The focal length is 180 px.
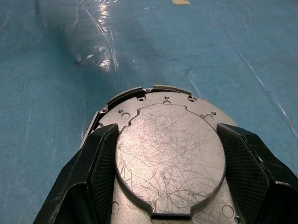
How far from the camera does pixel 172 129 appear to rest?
0.093 m

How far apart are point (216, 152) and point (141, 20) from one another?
0.690 ft

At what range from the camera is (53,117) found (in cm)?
15.3

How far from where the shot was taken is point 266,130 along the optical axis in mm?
157

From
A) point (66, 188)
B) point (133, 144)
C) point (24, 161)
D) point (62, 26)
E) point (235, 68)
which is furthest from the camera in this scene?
point (62, 26)

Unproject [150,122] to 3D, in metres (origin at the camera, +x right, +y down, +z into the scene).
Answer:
(0.002, 0.005, 0.096)

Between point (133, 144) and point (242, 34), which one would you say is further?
point (242, 34)

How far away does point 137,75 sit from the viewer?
0.185 m

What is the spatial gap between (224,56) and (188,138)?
15.7 cm

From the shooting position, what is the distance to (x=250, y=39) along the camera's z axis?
0.228 metres

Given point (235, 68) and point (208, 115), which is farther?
point (235, 68)

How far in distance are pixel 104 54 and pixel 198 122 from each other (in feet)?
0.470

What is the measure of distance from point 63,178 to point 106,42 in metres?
0.181

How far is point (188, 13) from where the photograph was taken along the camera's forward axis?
254 mm

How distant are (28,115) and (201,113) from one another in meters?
0.139

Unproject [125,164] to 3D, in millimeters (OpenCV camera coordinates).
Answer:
(-9, 22, 80)

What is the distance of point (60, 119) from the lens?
15.2 centimetres

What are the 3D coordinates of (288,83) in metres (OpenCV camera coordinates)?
(0.147, -0.031, 0.189)

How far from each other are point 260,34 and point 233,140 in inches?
8.58

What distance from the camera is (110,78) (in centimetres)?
18.1

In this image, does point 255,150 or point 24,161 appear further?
point 24,161

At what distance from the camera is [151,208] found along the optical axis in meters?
0.068

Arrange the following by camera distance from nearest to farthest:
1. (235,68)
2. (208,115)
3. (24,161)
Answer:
(208,115), (24,161), (235,68)
